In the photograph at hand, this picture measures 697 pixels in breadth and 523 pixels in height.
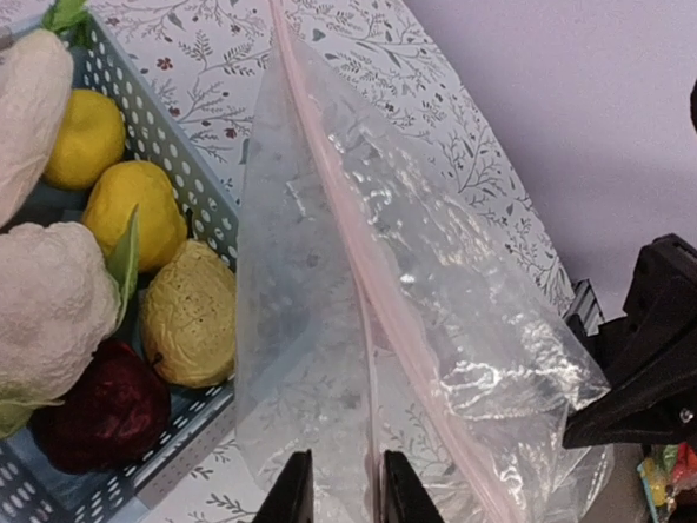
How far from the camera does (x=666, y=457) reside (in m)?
0.545

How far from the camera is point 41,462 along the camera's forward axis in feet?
0.592

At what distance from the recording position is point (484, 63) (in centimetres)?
63.6

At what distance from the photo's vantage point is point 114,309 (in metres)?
0.183

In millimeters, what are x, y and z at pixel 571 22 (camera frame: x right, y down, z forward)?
(361, -386, 502)

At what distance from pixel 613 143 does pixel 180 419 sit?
679 millimetres

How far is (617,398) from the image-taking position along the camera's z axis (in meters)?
0.112

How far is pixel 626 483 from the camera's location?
1.830 feet

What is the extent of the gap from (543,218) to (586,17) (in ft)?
1.189

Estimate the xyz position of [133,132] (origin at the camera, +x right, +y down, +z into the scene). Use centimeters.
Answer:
(-15.2, -9.1, 24.7)

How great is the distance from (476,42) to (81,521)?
2.656 feet

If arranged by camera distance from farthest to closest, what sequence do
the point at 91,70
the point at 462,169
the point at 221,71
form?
the point at 462,169
the point at 221,71
the point at 91,70

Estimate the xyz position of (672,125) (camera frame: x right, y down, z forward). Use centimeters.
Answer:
(49.5, -20.8, 45.0)

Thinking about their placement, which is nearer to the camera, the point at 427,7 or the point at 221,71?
the point at 221,71

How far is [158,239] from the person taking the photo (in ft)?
0.718

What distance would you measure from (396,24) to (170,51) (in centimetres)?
40.4

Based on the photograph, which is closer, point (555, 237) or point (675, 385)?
point (675, 385)

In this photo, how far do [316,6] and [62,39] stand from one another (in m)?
0.378

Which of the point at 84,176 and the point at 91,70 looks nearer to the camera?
the point at 84,176

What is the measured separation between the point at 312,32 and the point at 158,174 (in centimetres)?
34.1

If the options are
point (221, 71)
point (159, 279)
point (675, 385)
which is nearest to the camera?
point (675, 385)

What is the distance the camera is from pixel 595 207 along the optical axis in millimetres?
589

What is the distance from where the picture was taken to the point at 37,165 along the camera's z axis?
0.171m
